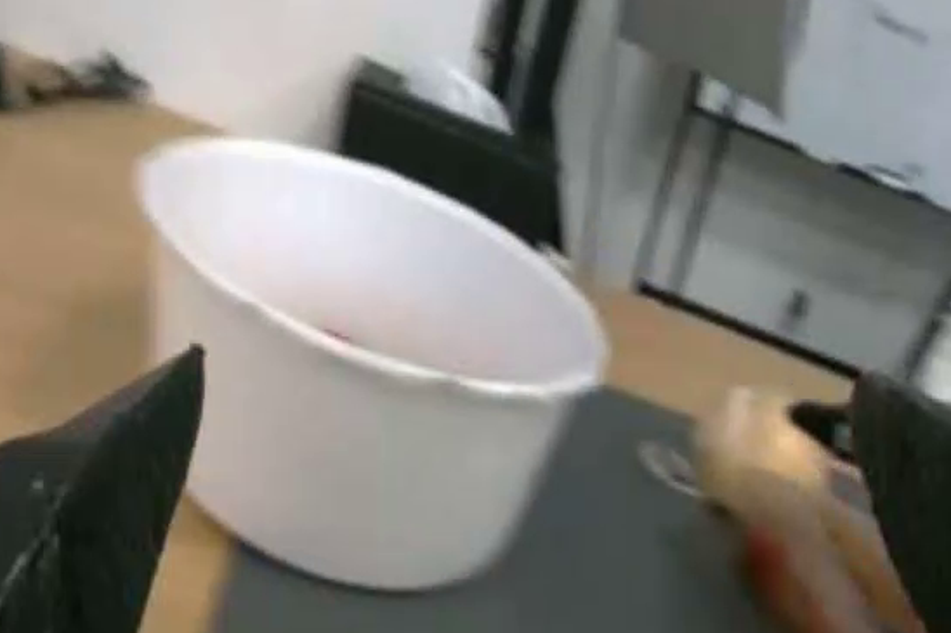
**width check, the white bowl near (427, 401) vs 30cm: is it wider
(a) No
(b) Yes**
(a) No

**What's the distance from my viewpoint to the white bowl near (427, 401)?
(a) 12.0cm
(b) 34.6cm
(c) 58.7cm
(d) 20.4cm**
(b) 34.6cm

